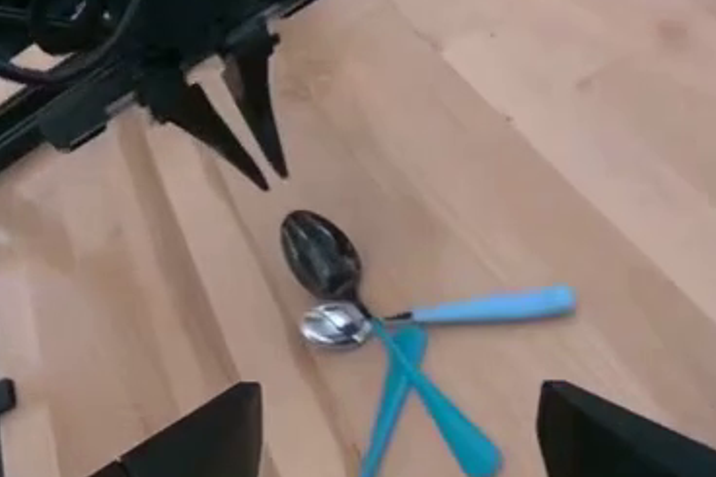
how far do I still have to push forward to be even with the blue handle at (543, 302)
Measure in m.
Still 0.223 metres.

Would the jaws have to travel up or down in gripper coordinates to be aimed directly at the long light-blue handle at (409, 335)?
You'd move down.

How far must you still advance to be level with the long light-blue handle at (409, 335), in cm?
Estimated 24.0 centimetres.

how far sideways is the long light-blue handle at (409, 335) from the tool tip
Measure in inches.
I'd say 1.2 inches right.

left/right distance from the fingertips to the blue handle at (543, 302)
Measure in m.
0.101 metres right, roughly.

